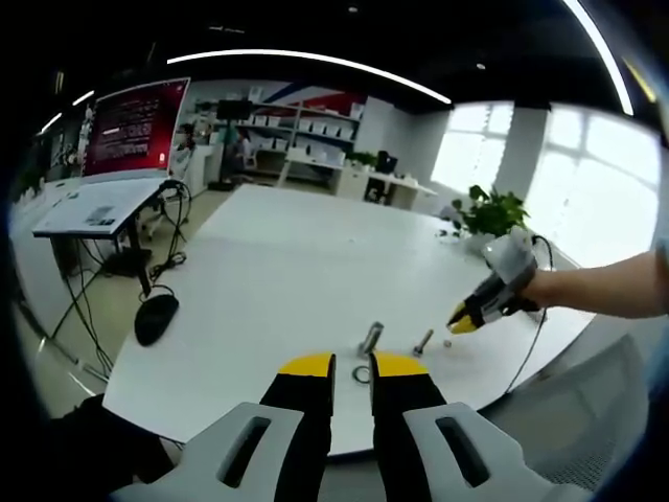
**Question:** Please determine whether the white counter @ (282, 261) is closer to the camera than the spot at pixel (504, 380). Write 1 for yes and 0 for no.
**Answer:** 0

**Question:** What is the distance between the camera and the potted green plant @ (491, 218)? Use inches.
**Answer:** Approximately 34.8 inches.

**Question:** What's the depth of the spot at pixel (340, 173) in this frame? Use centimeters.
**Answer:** 337.4 centimeters from the camera.

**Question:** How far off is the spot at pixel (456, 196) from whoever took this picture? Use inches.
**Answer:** The spot at pixel (456, 196) sits about 140.3 inches away.

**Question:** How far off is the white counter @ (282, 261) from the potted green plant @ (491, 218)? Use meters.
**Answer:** My estimate is 0.931 meters.

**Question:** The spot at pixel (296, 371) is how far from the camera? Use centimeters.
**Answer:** Somewhere near 8.5 centimeters.

